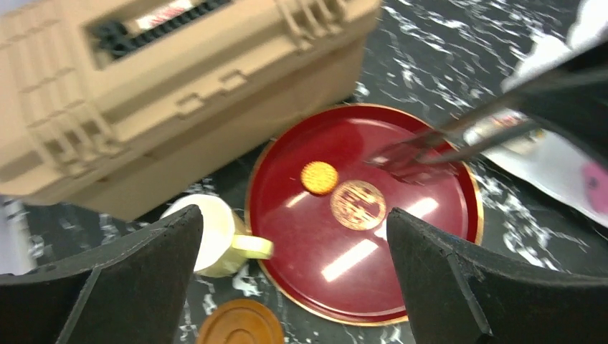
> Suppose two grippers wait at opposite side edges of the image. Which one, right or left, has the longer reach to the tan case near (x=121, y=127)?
Right.
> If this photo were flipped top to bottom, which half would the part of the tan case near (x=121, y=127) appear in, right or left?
Left.
